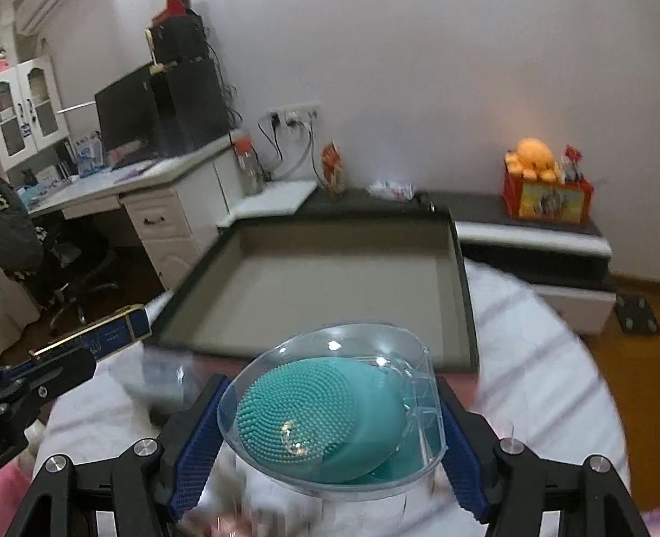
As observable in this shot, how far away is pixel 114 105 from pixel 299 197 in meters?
1.112

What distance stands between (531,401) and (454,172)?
1201mm

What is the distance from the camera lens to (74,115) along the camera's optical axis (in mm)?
1594

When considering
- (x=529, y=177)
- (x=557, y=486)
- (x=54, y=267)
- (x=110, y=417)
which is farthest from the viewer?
(x=54, y=267)

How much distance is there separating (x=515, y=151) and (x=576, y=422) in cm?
122.4

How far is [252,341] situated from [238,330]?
0.027m

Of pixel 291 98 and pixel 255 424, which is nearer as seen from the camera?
pixel 255 424

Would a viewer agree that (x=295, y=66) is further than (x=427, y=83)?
Yes

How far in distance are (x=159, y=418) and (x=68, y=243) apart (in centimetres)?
178.8

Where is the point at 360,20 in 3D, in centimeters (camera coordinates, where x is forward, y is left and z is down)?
(100.1, -11.6, -93.6)

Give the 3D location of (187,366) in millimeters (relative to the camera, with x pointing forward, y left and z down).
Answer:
(230, 108, 73)

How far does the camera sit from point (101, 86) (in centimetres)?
142.3

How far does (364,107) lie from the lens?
121.4cm

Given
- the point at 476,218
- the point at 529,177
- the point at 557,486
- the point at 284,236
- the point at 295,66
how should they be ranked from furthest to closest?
the point at 295,66 > the point at 476,218 > the point at 529,177 > the point at 284,236 > the point at 557,486

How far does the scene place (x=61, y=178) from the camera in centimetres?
176.1

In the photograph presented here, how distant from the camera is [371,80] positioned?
44.73 inches

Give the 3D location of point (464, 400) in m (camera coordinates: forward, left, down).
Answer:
(0.209, -0.095, 0.091)

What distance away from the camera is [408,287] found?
352mm

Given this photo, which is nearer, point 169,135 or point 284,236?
point 284,236

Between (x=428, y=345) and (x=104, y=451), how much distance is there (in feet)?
1.038

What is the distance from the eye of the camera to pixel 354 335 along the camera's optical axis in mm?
114

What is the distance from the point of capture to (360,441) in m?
0.079

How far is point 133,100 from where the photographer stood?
125.5 cm
